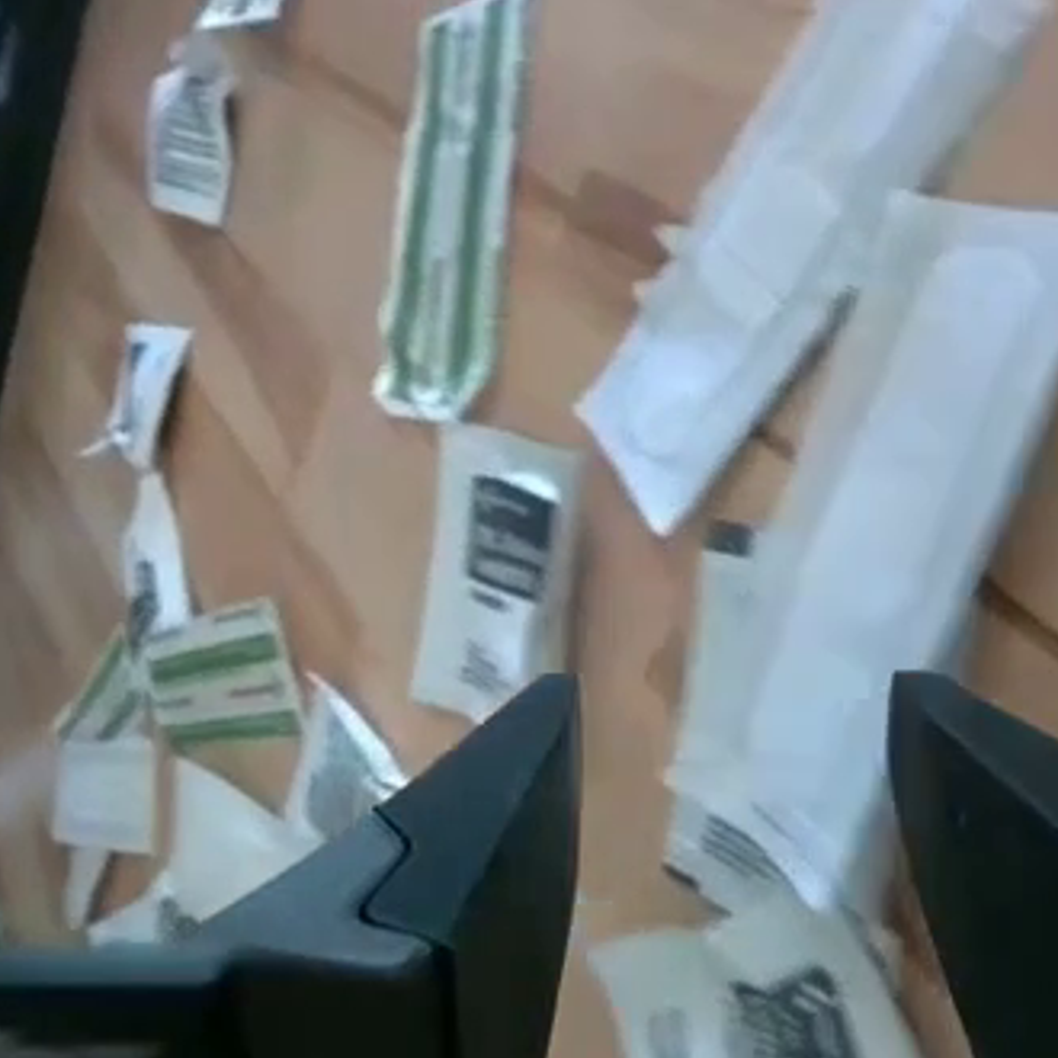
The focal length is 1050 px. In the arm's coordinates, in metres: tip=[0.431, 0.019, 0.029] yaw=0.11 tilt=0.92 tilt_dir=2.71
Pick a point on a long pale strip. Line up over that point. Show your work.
Long pale strip: pixel (902, 62)
Where the gripper would land: (950, 712)
Error right in the image ~ -0.004 m
Error up in the image ~ 0.087 m
Image right, in the arm's axes = (cos(yaw), sin(yaw)) = (cos(0.11), sin(0.11)) = (0.994, 0.110)
Image up, in the arm's axes = (-sin(yaw), cos(yaw)) = (-0.110, 0.994)
Move = error right * image right + error up * image up = -0.004 * (0.994, 0.110) + 0.087 * (-0.110, 0.994) = (-0.014, 0.086) m
New position = tip + move = (0.431, 0.019) + (-0.014, 0.086) = (0.417, 0.105) m
Length of the move = sqrt((-0.014)**2 + 0.086**2) = 0.087 m
Lined up before moving (within 0.02 m)? 0.087 >= 0.02, so no
